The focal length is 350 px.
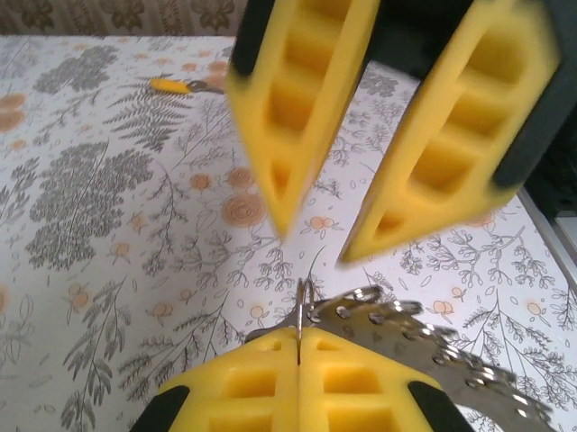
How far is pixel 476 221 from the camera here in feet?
1.004

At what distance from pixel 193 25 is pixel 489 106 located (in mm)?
610

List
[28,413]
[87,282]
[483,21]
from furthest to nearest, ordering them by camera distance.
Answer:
[87,282], [28,413], [483,21]

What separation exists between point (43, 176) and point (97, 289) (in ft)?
0.496

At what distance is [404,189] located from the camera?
7.4cm

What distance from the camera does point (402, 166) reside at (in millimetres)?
73

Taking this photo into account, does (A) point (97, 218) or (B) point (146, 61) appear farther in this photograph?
(B) point (146, 61)

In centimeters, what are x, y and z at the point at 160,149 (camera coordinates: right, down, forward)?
(-13.5, -6.9, 36.1)

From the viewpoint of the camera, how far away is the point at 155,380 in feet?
0.723

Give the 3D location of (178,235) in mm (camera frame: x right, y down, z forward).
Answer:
(-94, 16, 293)

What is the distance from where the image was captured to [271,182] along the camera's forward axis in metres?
0.080

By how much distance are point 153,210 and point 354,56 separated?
27.4cm

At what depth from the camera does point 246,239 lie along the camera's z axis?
29.0 cm

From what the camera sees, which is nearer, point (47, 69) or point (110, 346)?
point (110, 346)

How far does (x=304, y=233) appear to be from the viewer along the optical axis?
29.5 centimetres

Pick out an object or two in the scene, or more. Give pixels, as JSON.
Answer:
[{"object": "notched metal strip", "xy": [424, 335]}]

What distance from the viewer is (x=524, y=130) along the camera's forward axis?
0.224 feet

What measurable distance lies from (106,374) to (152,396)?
3.5 centimetres
